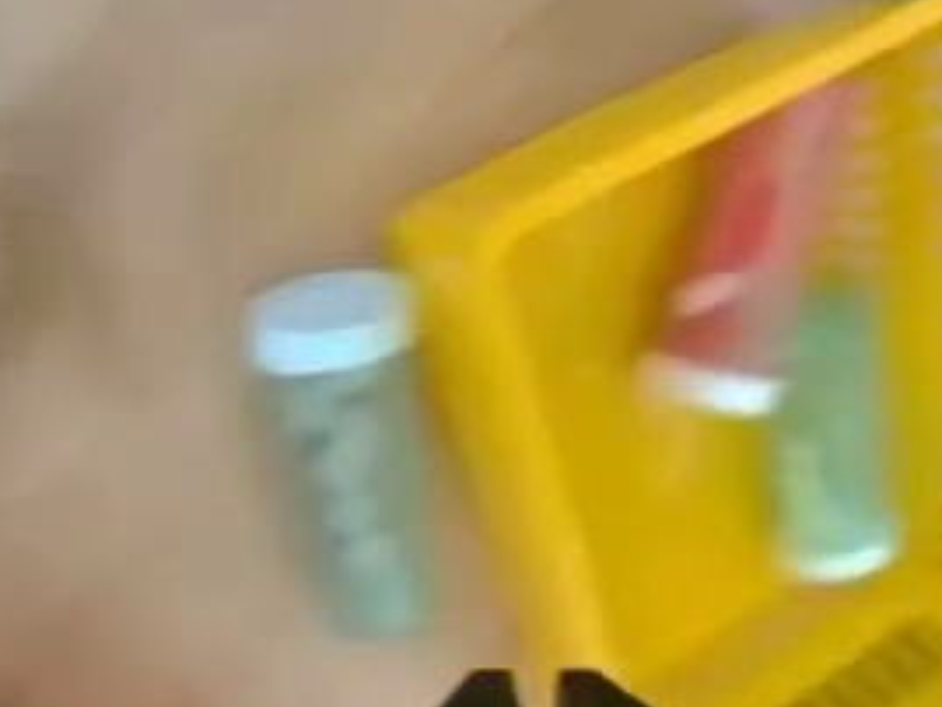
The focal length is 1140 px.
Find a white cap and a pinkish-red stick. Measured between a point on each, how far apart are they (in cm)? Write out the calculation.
White cap: at (330, 323), depth ≈ 20.7 cm
Pinkish-red stick: at (758, 215), depth ≈ 22.5 cm
Gap across the image ≈ 8.7 cm
Depth gap = 22.5 - 20.7 = 1.8 cm
Straight-line distance = √(gap across the image² + depth gap²) = √(8.7² + 1.8²) = 8.9 cm
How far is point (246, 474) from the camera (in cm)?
22.3
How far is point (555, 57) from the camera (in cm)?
22.1
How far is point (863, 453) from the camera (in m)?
0.262
